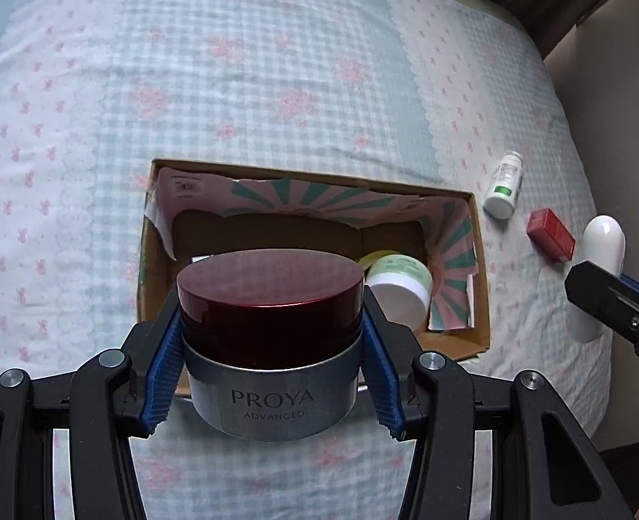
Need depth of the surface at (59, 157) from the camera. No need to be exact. 0.28 metres.
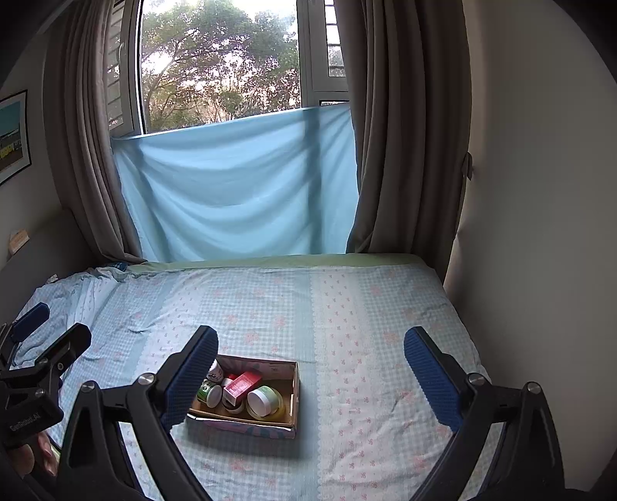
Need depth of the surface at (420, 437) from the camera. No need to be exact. 0.41 metres.
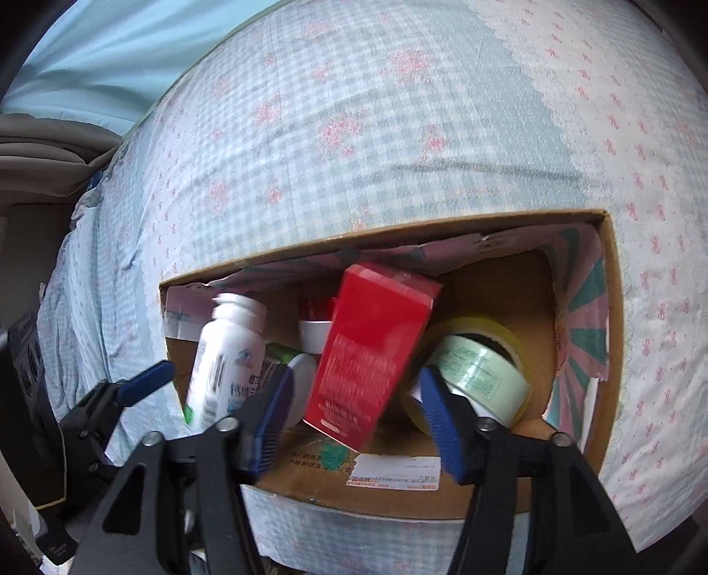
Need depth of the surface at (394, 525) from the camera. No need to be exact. 0.22 metres.
